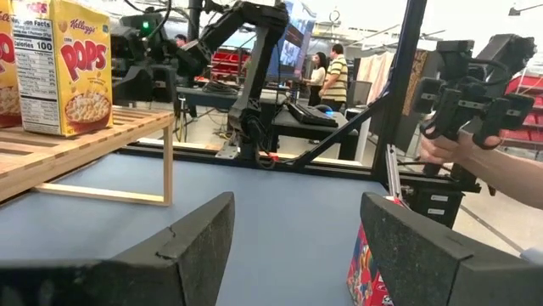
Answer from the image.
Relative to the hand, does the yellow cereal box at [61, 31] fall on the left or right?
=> From what I can see, left.
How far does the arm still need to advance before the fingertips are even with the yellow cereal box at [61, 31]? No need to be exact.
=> Around 158 mm forward.
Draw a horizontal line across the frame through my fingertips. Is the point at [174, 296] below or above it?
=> The point at [174, 296] appears below the fingertips in the frame.
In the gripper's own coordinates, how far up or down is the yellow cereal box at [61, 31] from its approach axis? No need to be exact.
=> About 76 mm up.
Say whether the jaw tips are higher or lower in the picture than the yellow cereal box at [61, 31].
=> In the picture, the jaw tips appear lower than the yellow cereal box at [61, 31].
